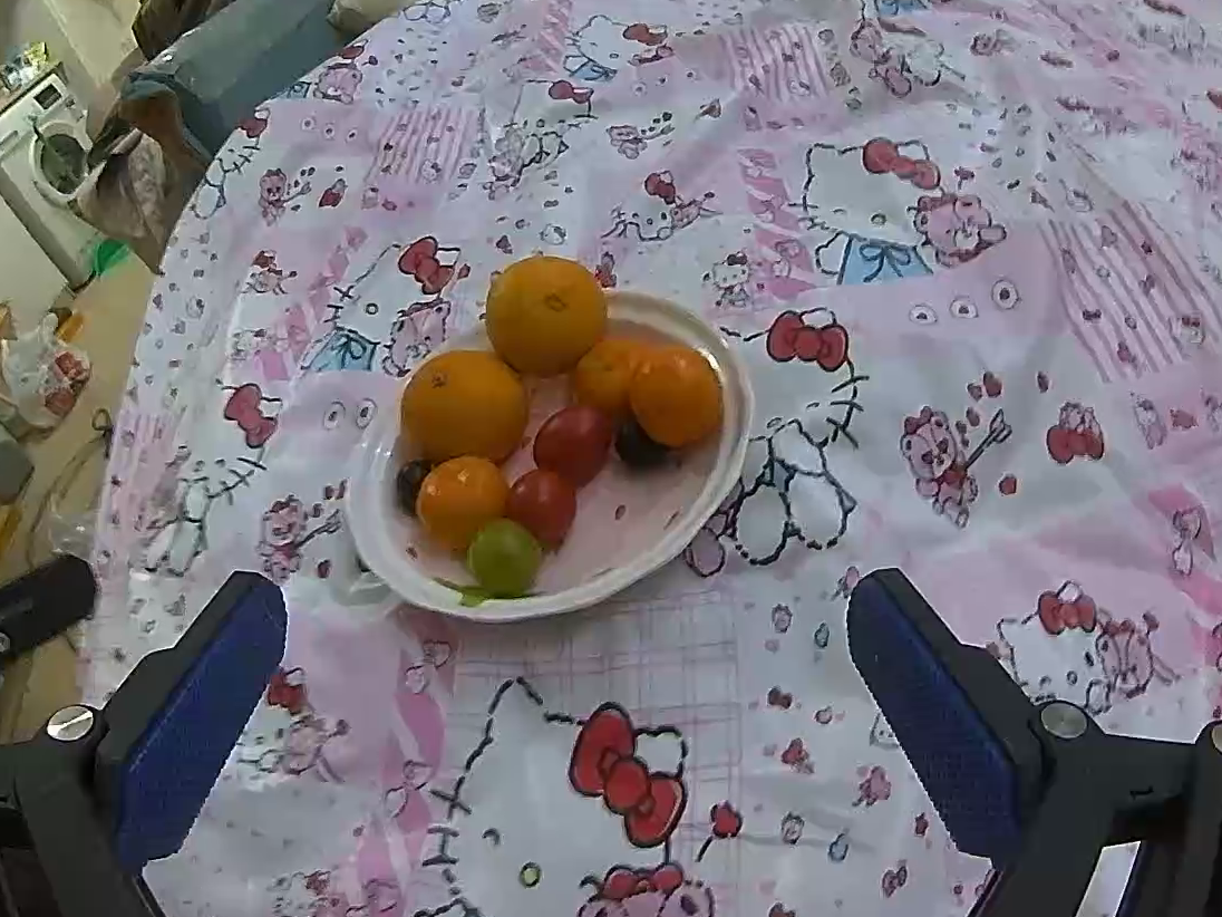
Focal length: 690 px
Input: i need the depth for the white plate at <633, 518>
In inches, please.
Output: The camera is 11.7 in from the white plate at <633, 518>.
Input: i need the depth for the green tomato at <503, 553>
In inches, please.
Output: The camera is 10.7 in from the green tomato at <503, 553>.
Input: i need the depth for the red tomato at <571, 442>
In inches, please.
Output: The camera is 12.2 in from the red tomato at <571, 442>.
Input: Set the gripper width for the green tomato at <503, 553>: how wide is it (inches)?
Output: About 1.2 in.
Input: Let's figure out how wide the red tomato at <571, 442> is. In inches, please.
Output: About 1.3 in across.
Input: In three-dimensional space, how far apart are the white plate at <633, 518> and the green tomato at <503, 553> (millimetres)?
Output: Close to 62 mm.
